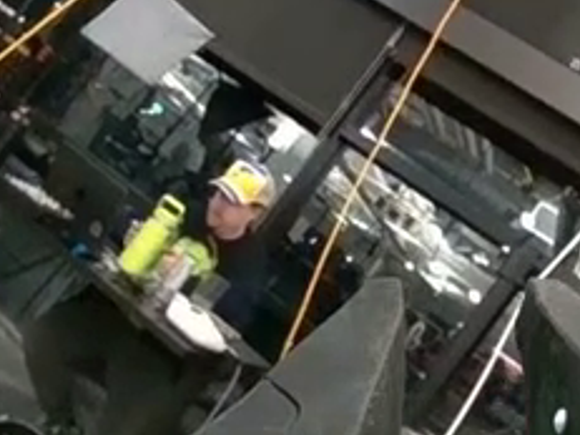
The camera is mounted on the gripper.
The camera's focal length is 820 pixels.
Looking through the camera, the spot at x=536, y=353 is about 91 mm away.
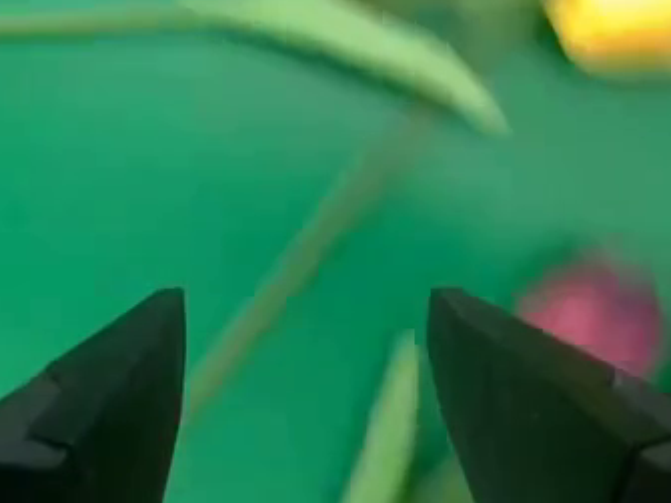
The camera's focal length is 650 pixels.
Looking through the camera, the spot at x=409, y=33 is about 222 mm away.
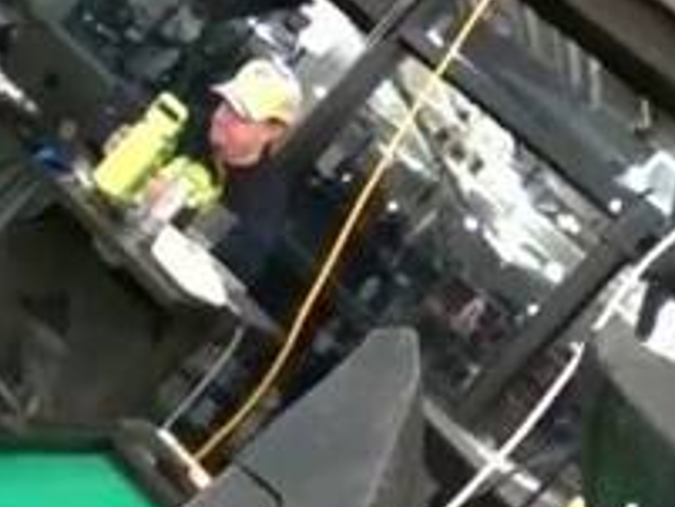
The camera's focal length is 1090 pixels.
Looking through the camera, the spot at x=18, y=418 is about 717 mm away.
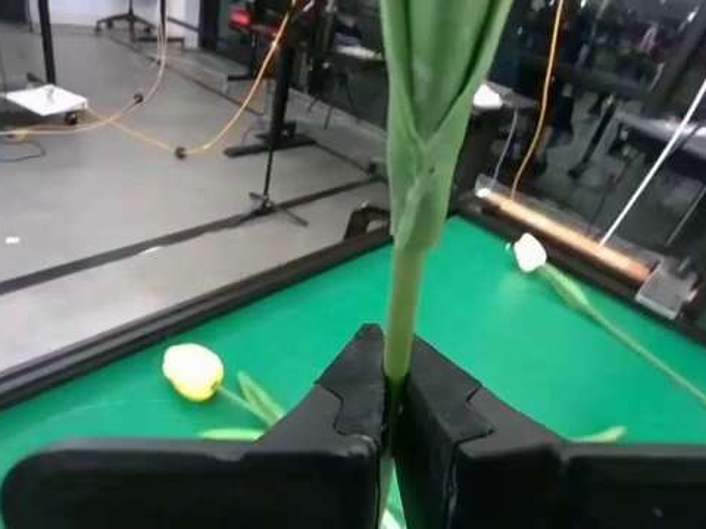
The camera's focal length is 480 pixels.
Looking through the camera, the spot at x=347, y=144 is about 3481 mm away.
